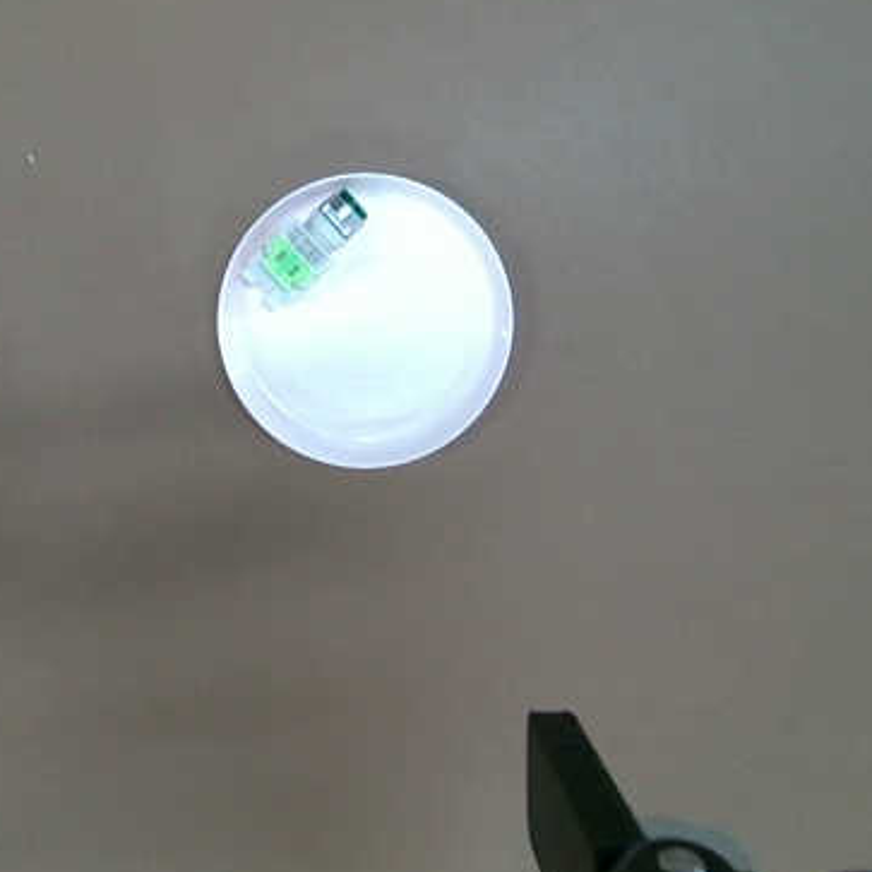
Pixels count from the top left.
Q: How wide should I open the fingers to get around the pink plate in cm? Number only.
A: 18.6
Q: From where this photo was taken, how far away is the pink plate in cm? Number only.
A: 59.8
